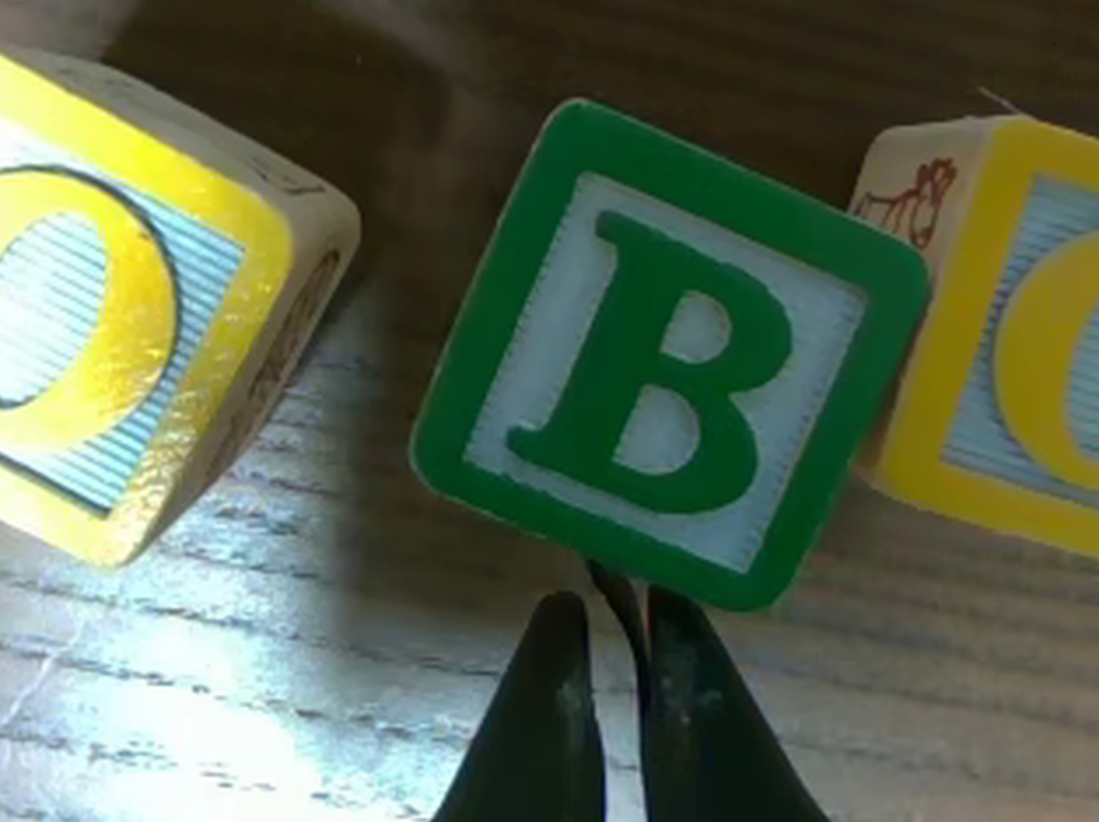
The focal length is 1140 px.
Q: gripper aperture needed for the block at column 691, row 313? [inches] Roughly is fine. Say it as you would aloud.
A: One inch
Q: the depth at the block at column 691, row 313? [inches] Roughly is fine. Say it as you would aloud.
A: Three inches
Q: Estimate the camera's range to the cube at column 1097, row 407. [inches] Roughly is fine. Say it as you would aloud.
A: Three inches
